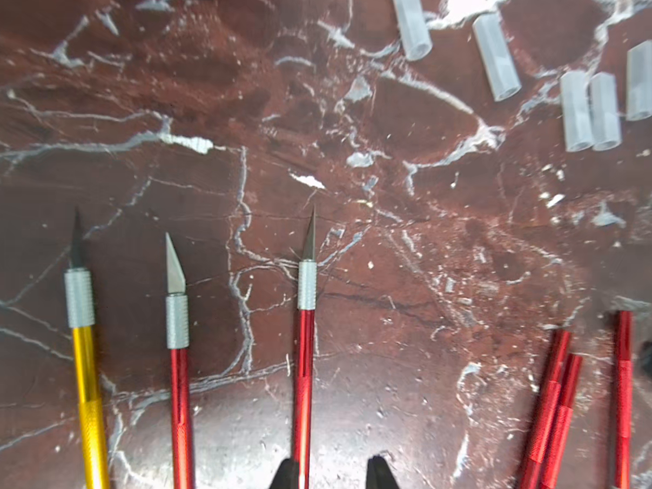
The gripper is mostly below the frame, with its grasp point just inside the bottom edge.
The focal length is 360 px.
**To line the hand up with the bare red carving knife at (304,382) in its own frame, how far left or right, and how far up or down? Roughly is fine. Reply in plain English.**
Aligning the claw with the bare red carving knife at (304,382) in the end effector's frame takes 0.01 m to the left and 0.03 m down.

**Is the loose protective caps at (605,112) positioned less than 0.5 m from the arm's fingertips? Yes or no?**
yes

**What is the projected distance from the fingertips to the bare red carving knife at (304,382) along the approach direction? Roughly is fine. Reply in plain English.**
The axial distance from the jaws to the bare red carving knife at (304,382) is 0.06 m.

